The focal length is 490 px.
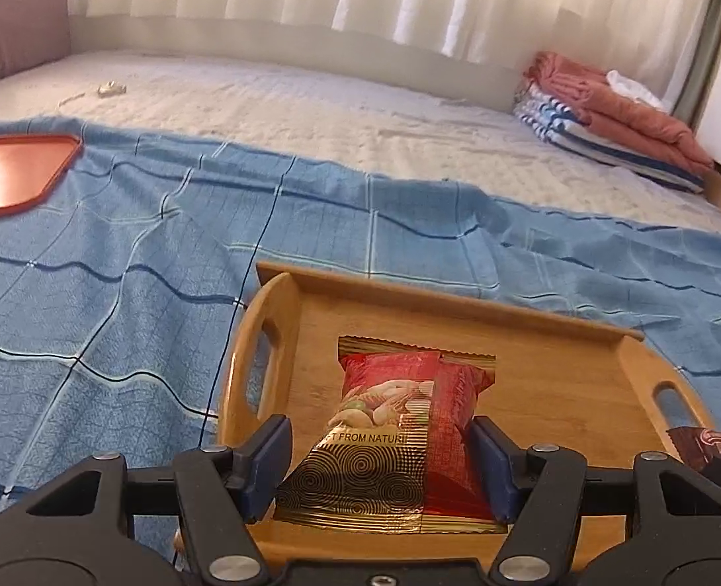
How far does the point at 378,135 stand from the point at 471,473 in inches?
34.44

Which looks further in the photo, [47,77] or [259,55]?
[259,55]

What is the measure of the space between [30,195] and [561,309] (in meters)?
0.590

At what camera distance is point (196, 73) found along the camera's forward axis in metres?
1.145

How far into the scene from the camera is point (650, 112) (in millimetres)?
1147

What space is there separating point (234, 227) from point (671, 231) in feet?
2.495

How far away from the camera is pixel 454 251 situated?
1.760 feet

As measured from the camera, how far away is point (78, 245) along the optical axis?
0.389 meters

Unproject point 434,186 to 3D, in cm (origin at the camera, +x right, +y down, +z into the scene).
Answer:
(8.9, -13.0, 59.0)

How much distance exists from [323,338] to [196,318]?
0.096 meters

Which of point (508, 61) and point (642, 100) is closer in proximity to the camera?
point (642, 100)

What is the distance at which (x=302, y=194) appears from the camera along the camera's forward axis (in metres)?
0.537

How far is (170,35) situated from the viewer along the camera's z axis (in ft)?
4.388

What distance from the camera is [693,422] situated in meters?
0.338

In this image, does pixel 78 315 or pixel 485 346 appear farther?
pixel 485 346

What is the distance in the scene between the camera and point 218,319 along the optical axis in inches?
13.85

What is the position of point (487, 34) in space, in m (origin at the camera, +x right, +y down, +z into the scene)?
(0.383, -0.806, 1.348)

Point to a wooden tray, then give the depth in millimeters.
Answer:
(571, 352), 410 millimeters
